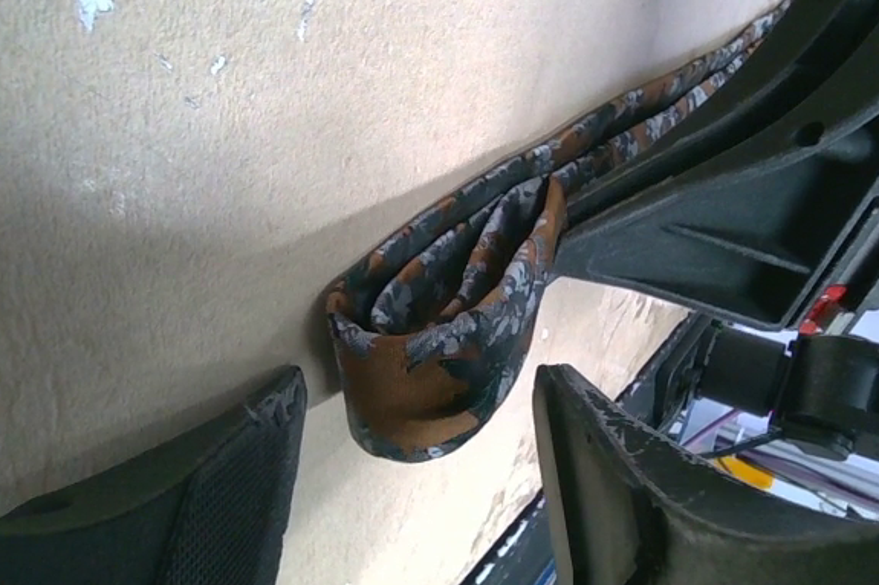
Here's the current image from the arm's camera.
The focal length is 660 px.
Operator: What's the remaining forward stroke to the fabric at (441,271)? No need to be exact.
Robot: 3 centimeters
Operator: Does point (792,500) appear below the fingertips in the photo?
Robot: yes
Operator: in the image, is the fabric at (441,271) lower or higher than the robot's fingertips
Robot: higher
